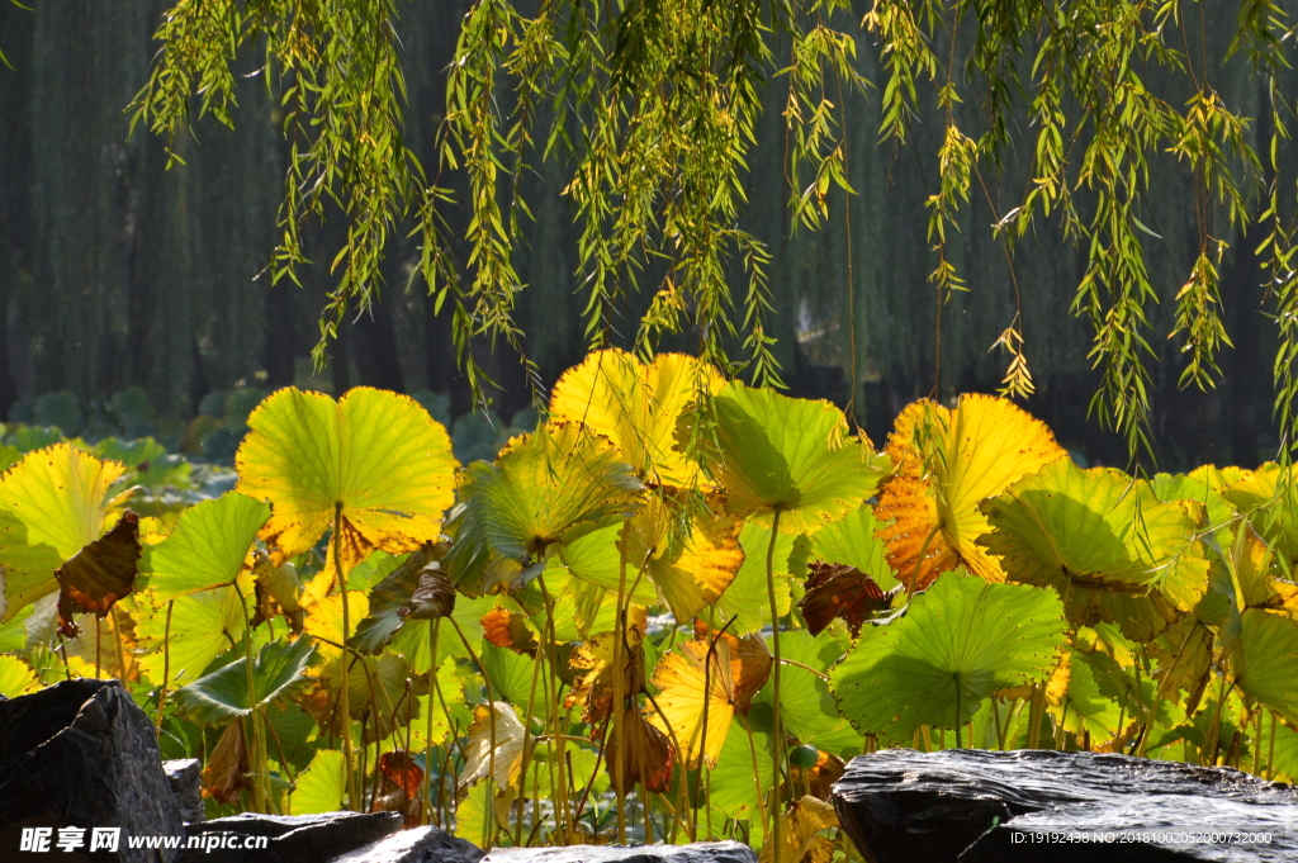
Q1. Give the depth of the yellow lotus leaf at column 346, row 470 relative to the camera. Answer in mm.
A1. It's roughly 3607 millimeters from the lens.

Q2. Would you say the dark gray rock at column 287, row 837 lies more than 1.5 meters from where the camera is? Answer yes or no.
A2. yes

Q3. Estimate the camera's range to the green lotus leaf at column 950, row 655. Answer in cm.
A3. Roughly 340.4 centimeters from the viewpoint.

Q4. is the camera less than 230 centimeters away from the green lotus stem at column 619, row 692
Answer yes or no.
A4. no

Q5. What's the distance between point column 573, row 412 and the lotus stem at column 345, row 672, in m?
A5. Best guess: 0.656 meters.

